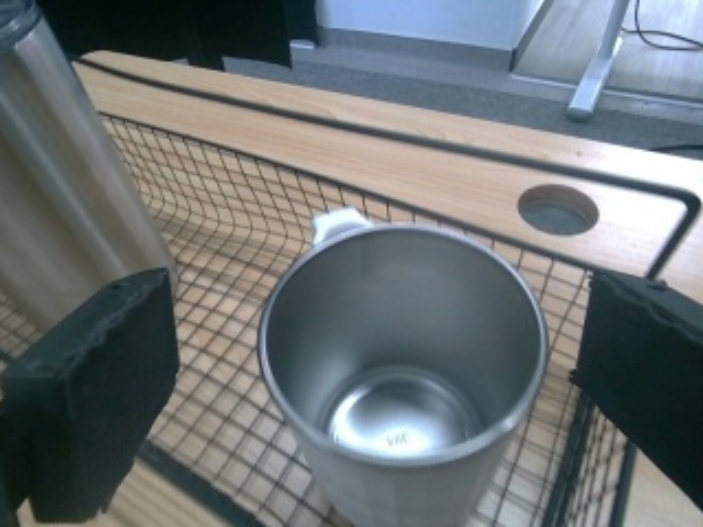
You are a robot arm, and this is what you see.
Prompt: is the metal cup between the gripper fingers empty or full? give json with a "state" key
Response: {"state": "empty"}

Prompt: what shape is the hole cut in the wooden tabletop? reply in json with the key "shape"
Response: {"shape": "round"}

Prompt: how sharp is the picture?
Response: a bit soft and grainy

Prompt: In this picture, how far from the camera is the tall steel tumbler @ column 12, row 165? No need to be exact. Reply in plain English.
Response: The tall steel tumbler @ column 12, row 165 is at a depth of 0.19 m.

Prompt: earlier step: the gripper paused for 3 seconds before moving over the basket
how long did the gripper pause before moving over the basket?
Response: 3 seconds

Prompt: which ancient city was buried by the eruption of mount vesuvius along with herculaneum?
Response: pompeii was buried by the eruption in 79 ad.

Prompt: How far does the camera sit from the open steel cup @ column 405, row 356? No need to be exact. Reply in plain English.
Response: The distance between the lens and the open steel cup @ column 405, row 356 is 0.22 m.

